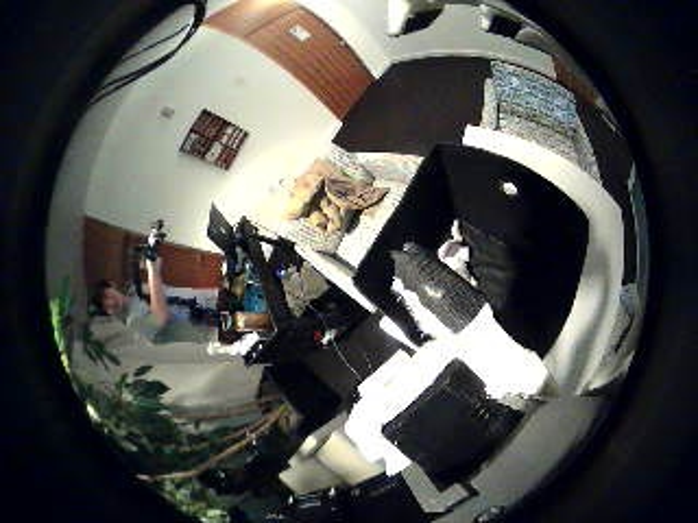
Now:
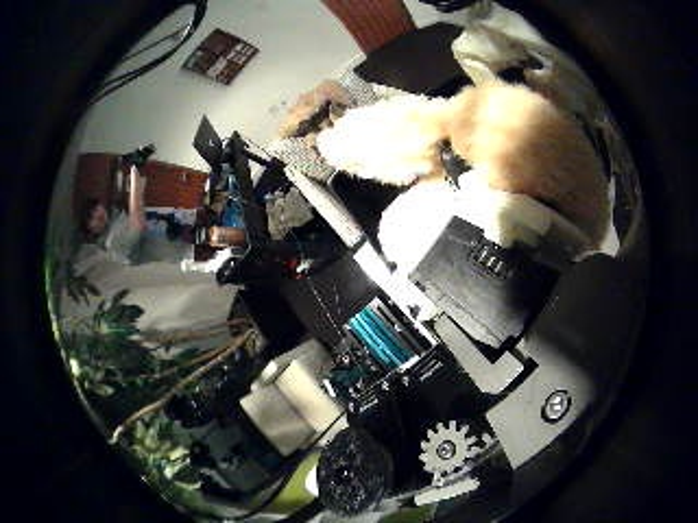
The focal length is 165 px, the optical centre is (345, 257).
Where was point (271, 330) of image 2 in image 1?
[304, 404]
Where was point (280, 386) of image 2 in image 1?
[321, 459]
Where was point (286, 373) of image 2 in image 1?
[327, 446]
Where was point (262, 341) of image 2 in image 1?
[296, 416]
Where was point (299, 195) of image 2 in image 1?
[313, 269]
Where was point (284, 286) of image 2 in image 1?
[309, 356]
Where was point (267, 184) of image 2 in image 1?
[280, 261]
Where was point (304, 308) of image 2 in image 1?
[335, 378]
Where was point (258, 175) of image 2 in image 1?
[270, 253]
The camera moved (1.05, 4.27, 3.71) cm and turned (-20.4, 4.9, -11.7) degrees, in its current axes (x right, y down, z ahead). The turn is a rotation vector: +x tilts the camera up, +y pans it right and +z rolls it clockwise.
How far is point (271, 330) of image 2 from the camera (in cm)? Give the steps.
Match in image 1: (304, 404)
Lens distortion: too large to triangulate
Estimated depth ≈ 125.1 cm
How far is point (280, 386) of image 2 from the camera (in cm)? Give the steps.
Match in image 1: (321, 459)
Lens distortion: too large to triangulate
Estimated depth ≈ 117.9 cm
